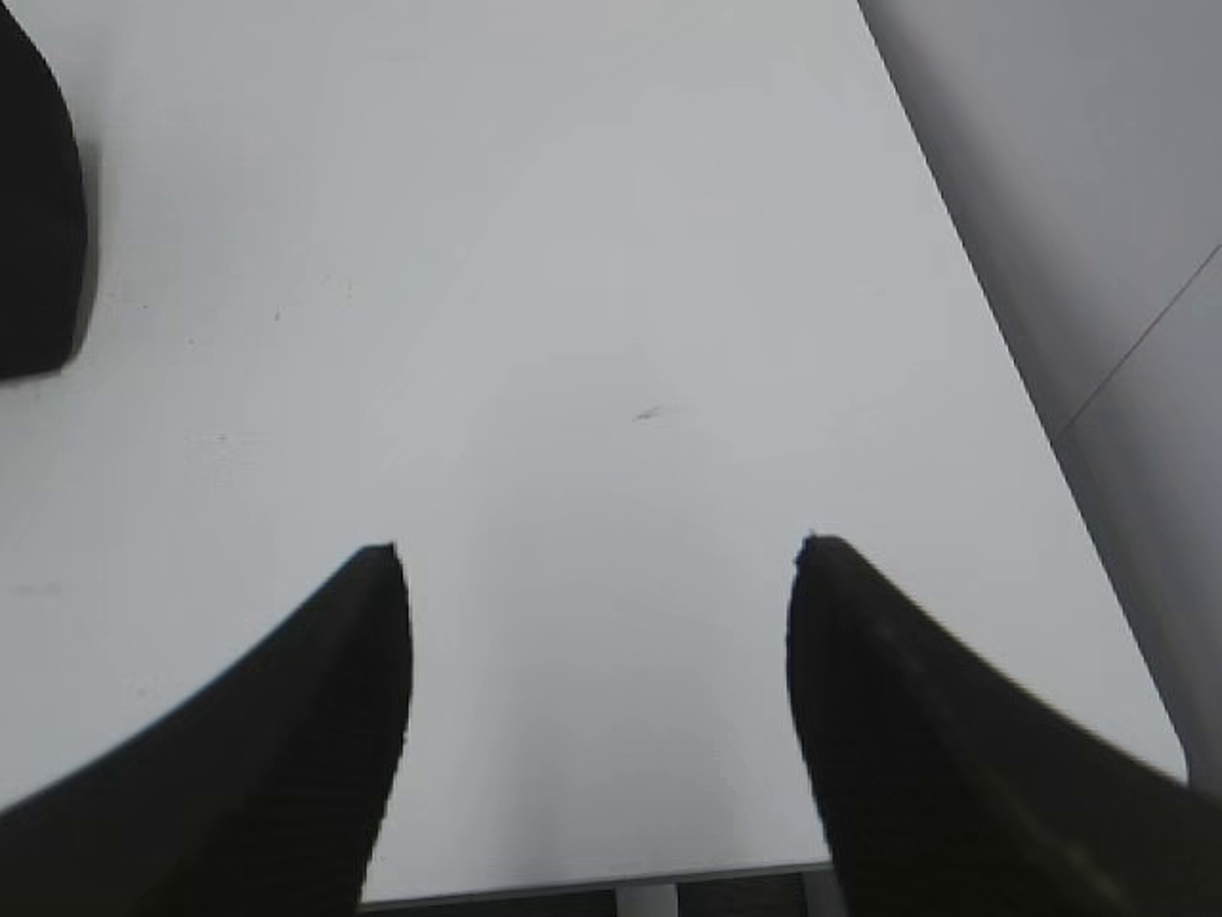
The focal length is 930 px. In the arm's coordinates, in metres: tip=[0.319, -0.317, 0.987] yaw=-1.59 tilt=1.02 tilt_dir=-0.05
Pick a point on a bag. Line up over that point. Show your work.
Bag: pixel (29, 211)
Spot straight below the gripper: (559, 888)
Error right in the picture ≈ -0.218 m
Error up in the picture ≈ 0.243 m
Picture right, in the arm's axes = (cos(yaw), sin(yaw)) = (cos(-1.59), sin(-1.59)) = (-0.019, -1.000)
Picture up, in the arm's axes = (-sin(yaw), cos(yaw)) = (1.000, -0.019)
Move = error right × picture right + error up × picture up = -0.218 × (-0.019, -1.000) + 0.243 × (1.000, -0.019) = (0.247, 0.213) m
Goal = tip + move = (0.319, -0.317) + (0.247, 0.213) = (0.566, -0.104) m
Distance to move = √(0.247² + 0.213²) = 0.326 m
Lined up to begin with (within 0.02 m)? 0.326 ≥ 0.02, so no
